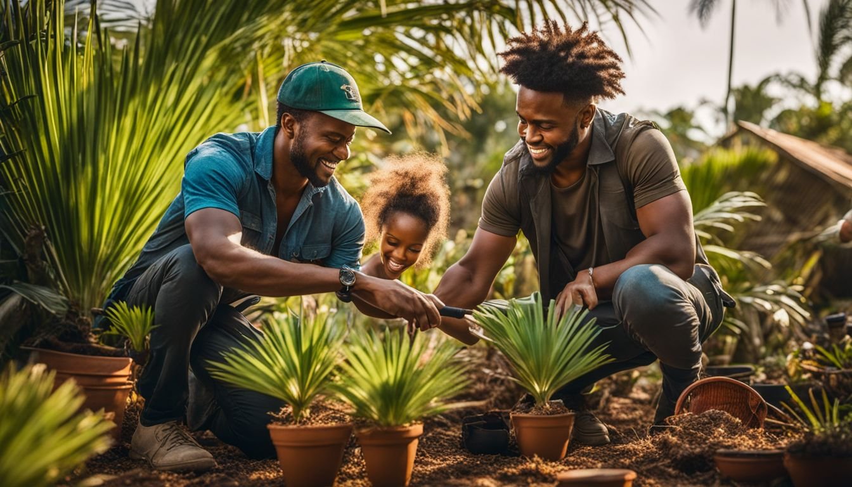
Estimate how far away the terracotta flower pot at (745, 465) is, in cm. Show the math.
Opposite edges: (715, 466), (784, 466)
Actual size ~ 20.1 cm
Size in pixels = 784 - 715 = 69 px
Focal length ~ 730 px
Depth = focal length * actual size / size in pixels = 730 * 20.1 / 69 = 212.7 cm
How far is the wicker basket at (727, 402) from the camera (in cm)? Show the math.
Opposite edges: (680, 394), (768, 409)
Actual size ~ 33.6 cm
Size in pixels = sqrt((768 - 680)**2 + (409 - 394)**2) = 89 px
Depth = focal length * actual size / size in pixels = 730 * 33.6 / 89 = 275.6 cm
